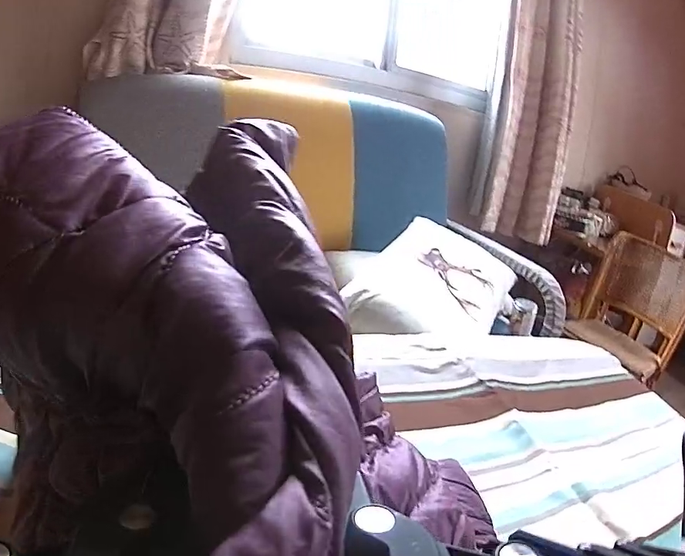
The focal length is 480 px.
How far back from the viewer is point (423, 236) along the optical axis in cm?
119.8

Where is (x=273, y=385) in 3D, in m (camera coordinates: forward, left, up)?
(0.086, 0.013, -0.020)

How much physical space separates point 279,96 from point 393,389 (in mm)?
954

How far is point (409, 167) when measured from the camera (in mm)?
1451

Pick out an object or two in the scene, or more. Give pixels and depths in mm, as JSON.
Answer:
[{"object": "wicker chair", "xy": [649, 282], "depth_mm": 1504}, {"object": "purple quilted puffer jacket", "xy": [134, 298], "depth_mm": 87}]

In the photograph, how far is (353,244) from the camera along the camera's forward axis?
4.506 ft

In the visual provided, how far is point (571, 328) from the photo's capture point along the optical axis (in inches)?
55.42

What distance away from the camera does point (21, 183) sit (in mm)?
88

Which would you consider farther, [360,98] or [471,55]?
[471,55]

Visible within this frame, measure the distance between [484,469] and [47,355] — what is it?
434 mm

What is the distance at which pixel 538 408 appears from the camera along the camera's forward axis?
1.822 feet

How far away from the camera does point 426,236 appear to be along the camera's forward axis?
1.197 metres

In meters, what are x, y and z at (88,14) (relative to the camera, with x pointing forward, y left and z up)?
(1.093, 0.694, 0.801)

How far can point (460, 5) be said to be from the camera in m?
1.682

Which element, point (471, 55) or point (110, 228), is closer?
point (110, 228)

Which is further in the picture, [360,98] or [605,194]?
[605,194]

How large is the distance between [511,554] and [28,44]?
1.541 meters

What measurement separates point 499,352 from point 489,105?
54.39 inches
